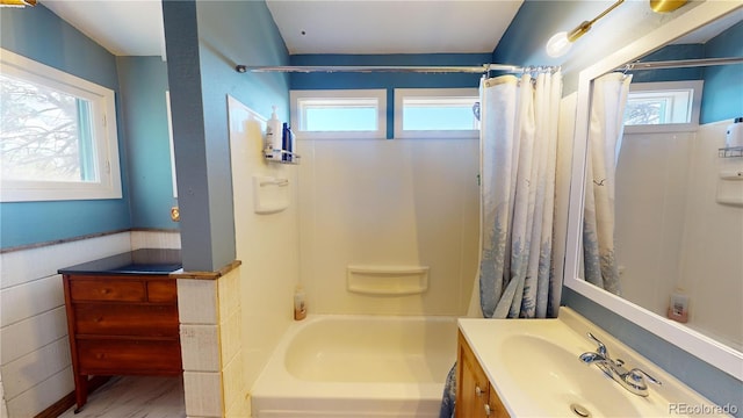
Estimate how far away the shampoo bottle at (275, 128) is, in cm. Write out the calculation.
Edge pixels: (275, 106), (273, 150)
Real size ≈ 25.3 cm
Size in pixels = sqrt((275 - 273)^2 + (150 - 106)^2) = 44 px
Focal length ≈ 270 px
Depth = focal length * real size / size in pixels = 270 * 25.3 / 44 = 155.2 cm
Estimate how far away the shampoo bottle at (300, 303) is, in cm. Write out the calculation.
Edge pixels: (300, 287), (300, 320)
Real size ≈ 26.4 cm
Size in pixels = 320 - 287 = 33 px
Depth = focal length * real size / size in pixels = 270 * 26.4 / 33 = 216.0 cm
